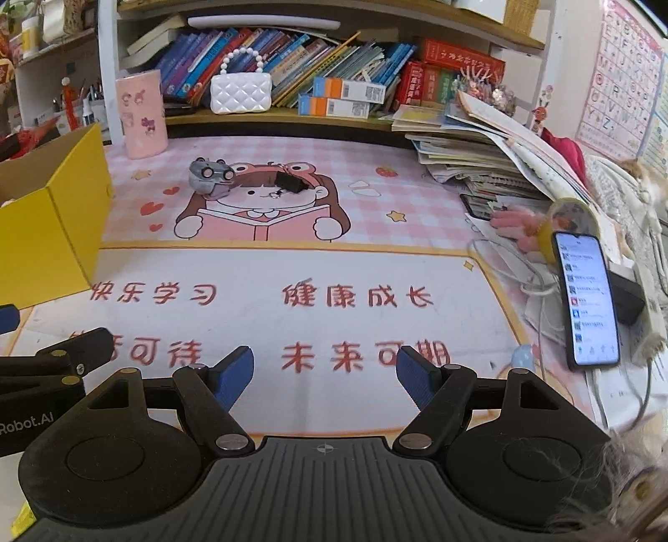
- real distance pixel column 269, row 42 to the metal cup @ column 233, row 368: Not in this picture
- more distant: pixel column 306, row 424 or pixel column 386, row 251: Pixel column 386, row 251
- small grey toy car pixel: column 210, row 176
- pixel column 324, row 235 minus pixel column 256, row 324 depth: 9.4 cm
